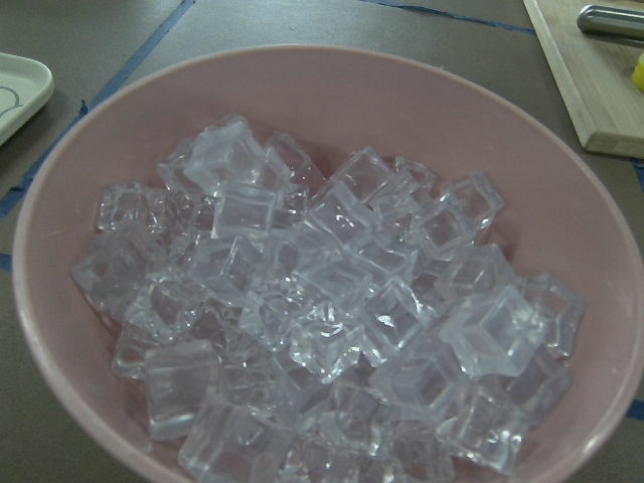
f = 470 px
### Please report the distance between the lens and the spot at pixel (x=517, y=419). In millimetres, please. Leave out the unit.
142

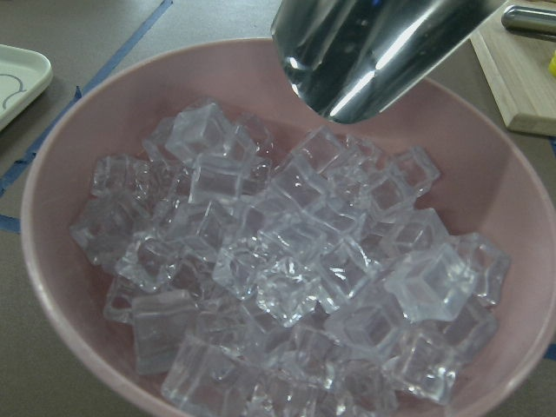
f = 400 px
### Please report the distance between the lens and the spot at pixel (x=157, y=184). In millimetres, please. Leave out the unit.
203

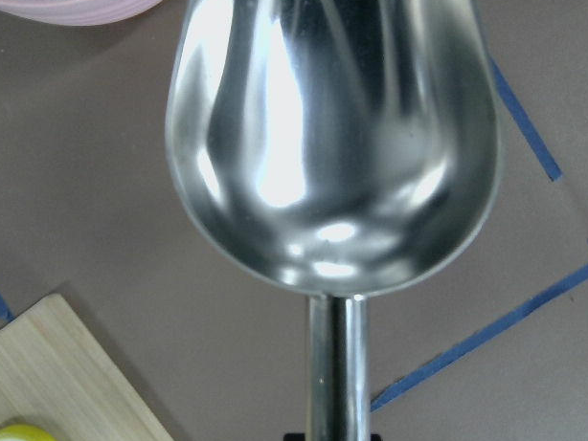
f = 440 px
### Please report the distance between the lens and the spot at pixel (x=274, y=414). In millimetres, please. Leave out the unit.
327

